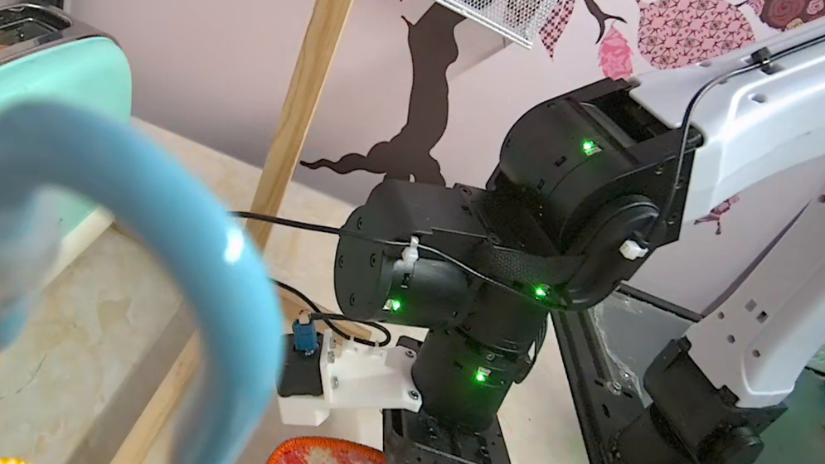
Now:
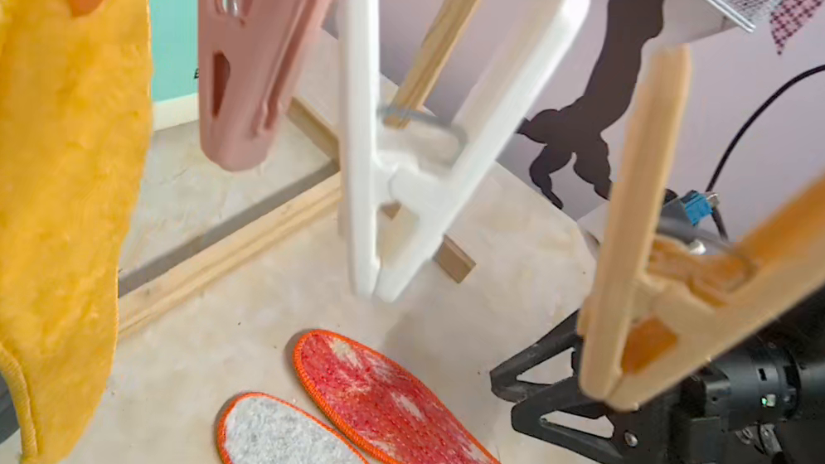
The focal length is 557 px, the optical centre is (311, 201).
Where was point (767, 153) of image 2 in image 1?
hidden
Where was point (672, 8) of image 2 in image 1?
[461, 35]
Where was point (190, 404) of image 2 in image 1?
out of view
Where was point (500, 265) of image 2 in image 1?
hidden
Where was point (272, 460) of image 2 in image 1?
out of view
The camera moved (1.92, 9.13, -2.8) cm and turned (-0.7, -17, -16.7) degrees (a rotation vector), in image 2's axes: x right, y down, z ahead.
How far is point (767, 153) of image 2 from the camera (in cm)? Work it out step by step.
Match in image 1: hidden, so can't triangulate
Depth by eye ≈ 63.1 cm
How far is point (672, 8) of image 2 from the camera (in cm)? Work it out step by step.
Match in image 1: (461, 35)
Lens distortion: small, but non-square pixels can throw off triangulation
Depth by eye ≈ 62.1 cm
